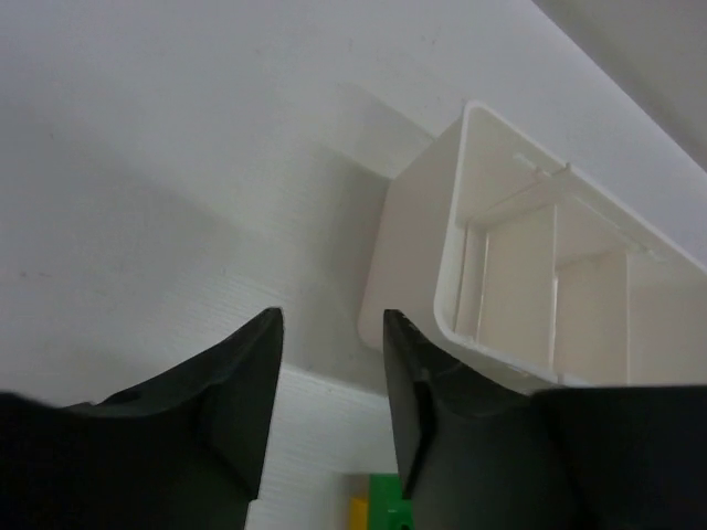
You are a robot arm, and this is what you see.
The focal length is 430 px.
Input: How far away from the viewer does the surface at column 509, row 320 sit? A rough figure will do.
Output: 0.30m.
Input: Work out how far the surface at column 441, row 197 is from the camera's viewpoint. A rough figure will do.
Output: 0.22m.
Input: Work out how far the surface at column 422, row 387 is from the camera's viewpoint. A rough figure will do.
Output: 0.08m.
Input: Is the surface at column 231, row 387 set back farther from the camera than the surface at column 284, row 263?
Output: No.
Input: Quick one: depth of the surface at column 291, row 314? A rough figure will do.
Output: 0.25m.
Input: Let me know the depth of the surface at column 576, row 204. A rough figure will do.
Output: 0.30m.
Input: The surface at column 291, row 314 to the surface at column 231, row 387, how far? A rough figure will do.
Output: 0.17m.
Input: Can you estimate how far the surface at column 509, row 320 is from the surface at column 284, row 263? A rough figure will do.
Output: 0.16m.
